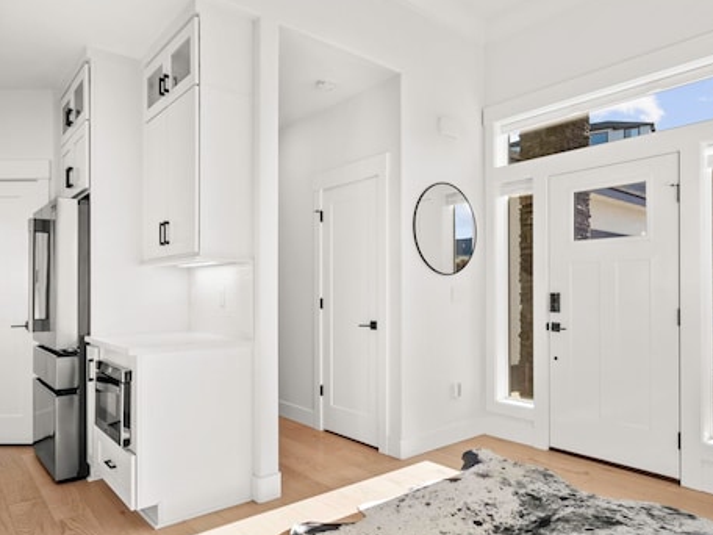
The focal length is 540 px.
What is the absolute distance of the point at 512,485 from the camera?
3037 millimetres

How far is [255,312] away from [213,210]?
600 mm

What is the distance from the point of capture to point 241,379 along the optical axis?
3.07 m

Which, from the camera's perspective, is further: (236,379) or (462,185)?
(462,185)

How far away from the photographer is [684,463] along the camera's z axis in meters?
2.99

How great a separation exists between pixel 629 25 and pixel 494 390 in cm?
272

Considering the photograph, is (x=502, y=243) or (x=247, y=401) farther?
(x=502, y=243)

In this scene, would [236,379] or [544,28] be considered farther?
[544,28]

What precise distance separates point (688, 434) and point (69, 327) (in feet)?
12.4

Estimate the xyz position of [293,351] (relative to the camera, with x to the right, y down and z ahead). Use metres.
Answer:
(-0.55, 0.75, 4.88)

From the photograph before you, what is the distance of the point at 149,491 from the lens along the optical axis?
2.73m

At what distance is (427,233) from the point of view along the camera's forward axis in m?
3.93

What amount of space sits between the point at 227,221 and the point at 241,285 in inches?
15.4

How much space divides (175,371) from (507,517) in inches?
72.4

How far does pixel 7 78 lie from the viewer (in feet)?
13.8

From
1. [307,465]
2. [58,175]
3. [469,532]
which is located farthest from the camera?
[58,175]

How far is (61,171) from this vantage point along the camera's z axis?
4.38 metres

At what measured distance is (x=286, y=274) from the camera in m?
4.99

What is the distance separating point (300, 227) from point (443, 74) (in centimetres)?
175

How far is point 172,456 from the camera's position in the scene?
282 centimetres

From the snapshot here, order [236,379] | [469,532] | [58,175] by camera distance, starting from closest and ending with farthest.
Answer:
1. [469,532]
2. [236,379]
3. [58,175]

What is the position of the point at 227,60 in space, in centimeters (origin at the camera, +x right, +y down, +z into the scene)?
(-70, -114, 311)

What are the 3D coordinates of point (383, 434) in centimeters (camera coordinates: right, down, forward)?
(20, 120, 385)
